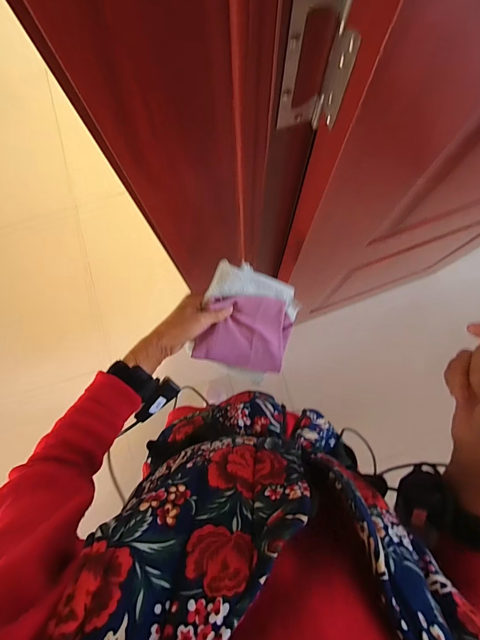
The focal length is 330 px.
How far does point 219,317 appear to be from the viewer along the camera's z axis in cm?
49.2

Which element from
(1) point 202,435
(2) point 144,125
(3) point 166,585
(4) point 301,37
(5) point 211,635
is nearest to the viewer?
(5) point 211,635

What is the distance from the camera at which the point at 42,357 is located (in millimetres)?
1734

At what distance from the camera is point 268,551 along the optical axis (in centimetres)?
21.3

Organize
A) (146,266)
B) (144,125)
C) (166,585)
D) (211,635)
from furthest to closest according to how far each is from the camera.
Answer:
(146,266)
(144,125)
(166,585)
(211,635)

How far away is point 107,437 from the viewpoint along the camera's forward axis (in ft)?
1.369

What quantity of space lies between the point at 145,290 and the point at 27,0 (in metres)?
1.266

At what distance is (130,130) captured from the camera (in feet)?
0.915

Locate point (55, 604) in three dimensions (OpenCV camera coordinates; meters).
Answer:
(-0.100, 0.155, 0.182)

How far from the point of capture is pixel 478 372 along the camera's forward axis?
0.296 m

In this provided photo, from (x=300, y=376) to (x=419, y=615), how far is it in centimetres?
165.1

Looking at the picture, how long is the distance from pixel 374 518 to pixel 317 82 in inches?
14.69

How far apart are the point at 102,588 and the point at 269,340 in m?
0.377

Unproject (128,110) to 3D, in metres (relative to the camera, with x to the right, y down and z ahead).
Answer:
(-0.087, -0.163, 0.260)

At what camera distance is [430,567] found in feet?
0.840

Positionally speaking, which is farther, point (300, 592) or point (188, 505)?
point (188, 505)

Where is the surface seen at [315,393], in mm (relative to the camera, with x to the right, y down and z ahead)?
(417, 405, 1838)

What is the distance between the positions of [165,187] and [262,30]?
18.8cm

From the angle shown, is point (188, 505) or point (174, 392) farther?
point (174, 392)

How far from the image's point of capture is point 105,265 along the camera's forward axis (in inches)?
58.15

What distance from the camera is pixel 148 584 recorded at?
19.5 centimetres

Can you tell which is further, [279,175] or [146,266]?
[146,266]

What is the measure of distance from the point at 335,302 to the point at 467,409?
0.933m
